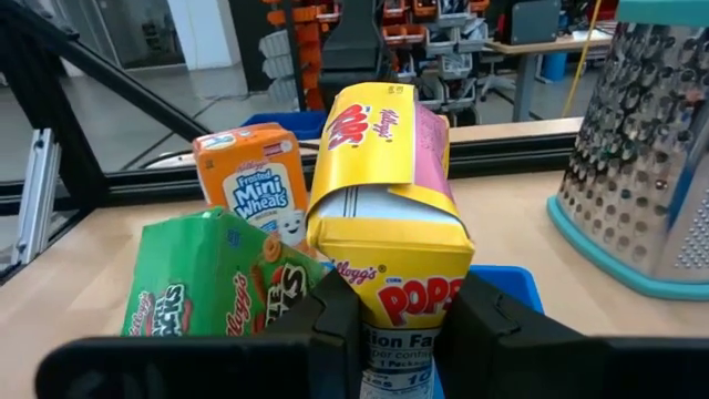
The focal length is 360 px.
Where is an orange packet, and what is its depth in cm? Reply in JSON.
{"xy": [247, 156], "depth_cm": 26.4}
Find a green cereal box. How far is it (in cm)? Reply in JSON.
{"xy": [193, 297], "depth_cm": 8.4}
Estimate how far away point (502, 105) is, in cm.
326.4
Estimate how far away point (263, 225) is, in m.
0.290
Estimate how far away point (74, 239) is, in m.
0.394
